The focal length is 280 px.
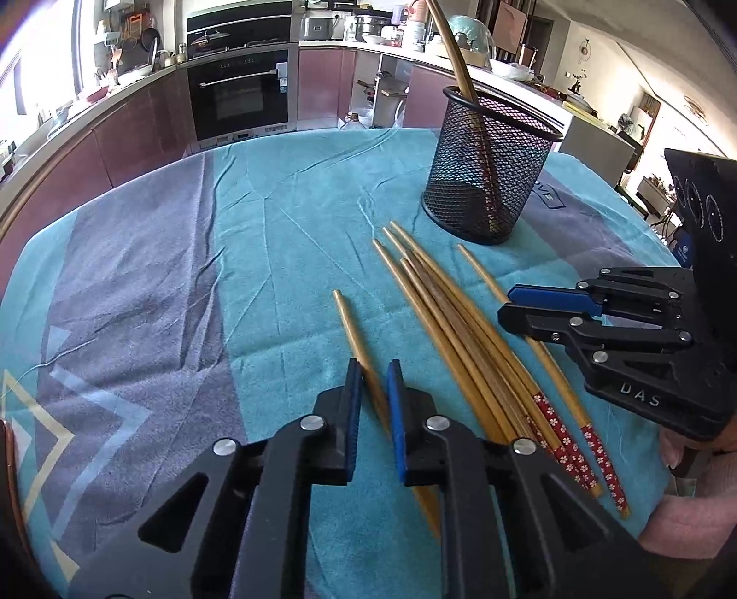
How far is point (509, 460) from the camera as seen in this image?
62mm

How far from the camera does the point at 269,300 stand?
14.5cm

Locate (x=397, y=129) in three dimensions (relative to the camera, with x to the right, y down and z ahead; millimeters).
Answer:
(31, -202, 298)

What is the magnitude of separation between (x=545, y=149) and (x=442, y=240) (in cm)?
9.9

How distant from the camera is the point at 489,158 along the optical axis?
0.15m

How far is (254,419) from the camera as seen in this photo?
4.21 inches

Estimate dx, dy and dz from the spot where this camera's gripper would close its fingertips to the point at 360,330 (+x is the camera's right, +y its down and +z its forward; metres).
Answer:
(-0.005, -0.018, 0.011)

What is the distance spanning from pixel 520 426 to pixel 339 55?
95.57 inches

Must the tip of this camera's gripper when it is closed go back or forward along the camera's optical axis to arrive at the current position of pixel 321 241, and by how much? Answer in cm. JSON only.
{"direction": "forward", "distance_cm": 4.6}

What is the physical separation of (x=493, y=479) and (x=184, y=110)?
7.893ft

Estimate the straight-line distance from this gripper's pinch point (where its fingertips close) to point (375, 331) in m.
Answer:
0.02

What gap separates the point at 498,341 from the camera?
142mm

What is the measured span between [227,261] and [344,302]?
7.9cm

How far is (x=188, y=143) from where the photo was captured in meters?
1.63

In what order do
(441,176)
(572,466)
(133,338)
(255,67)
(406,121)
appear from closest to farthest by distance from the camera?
(572,466) < (133,338) < (441,176) < (406,121) < (255,67)

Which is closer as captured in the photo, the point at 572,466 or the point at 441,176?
the point at 572,466

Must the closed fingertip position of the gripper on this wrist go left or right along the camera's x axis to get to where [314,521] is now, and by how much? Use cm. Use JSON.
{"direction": "left", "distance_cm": 2.2}

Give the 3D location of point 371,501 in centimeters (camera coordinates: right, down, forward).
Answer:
(0.0, 8.2, 9.3)

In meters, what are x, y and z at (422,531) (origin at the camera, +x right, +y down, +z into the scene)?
(0.021, 0.096, 0.085)

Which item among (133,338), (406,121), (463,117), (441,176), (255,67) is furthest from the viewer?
(255,67)

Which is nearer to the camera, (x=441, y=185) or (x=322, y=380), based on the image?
(x=322, y=380)

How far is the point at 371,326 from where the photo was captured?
14.4 cm

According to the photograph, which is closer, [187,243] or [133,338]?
[133,338]

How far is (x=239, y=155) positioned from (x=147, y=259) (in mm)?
137

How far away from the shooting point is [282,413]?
0.364ft

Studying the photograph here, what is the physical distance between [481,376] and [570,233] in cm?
20.6

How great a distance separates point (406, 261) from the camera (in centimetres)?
17.4
